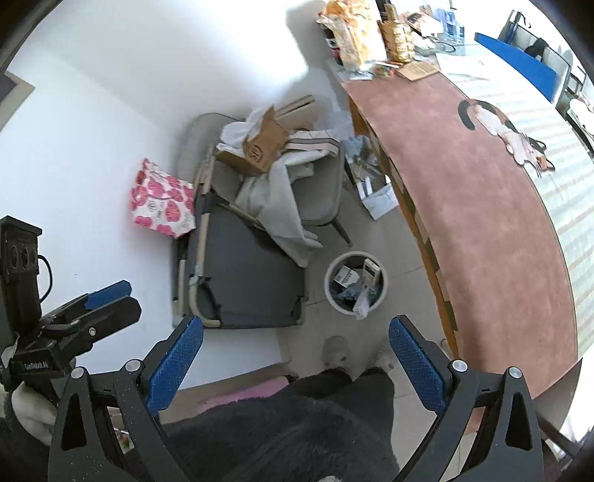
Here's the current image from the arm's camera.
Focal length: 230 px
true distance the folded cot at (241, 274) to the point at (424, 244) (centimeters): 58.5
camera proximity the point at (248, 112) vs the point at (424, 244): point at (424, 244)
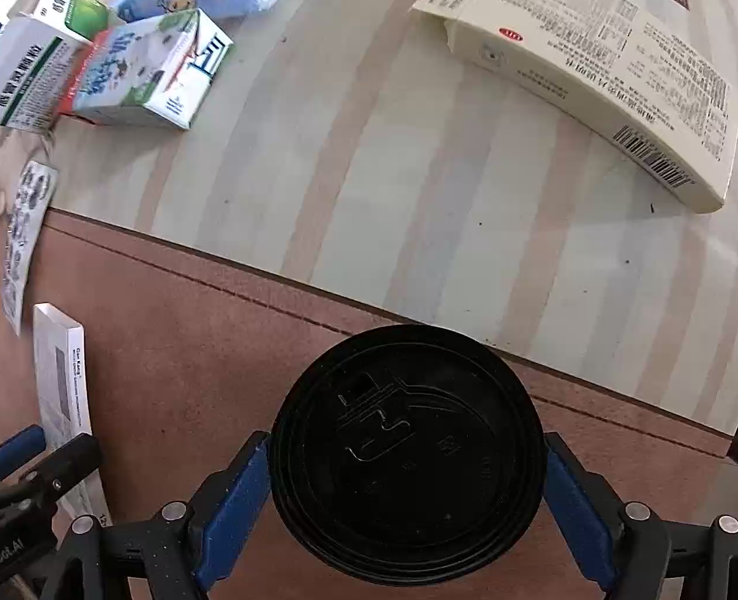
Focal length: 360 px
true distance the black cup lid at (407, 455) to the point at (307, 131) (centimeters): 13.6
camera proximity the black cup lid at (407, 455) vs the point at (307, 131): black cup lid at (407, 455)
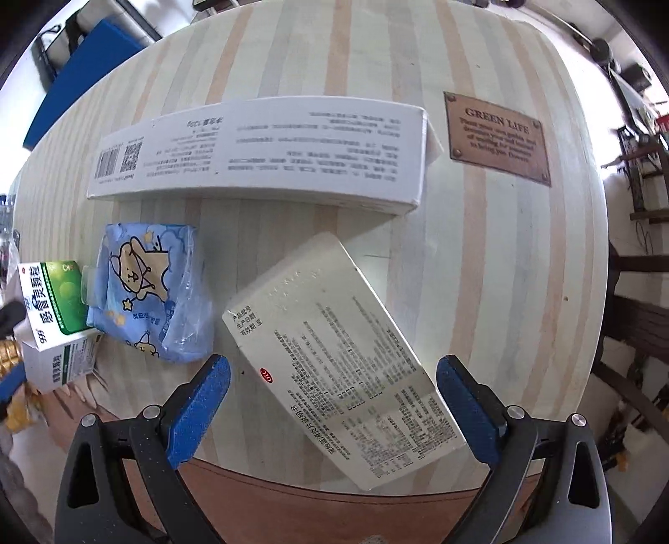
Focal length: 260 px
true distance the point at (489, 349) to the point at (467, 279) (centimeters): 5.0
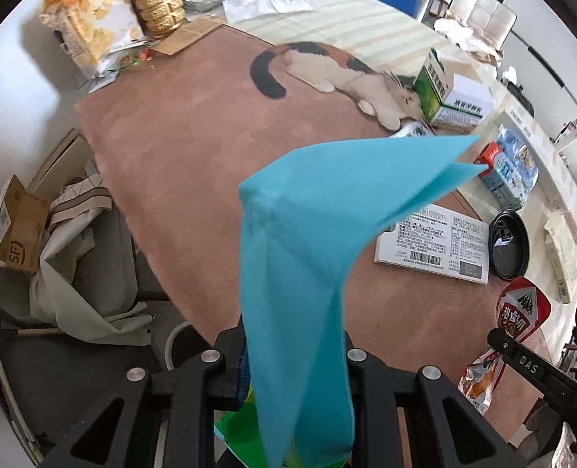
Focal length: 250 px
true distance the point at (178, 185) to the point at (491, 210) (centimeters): 38.1
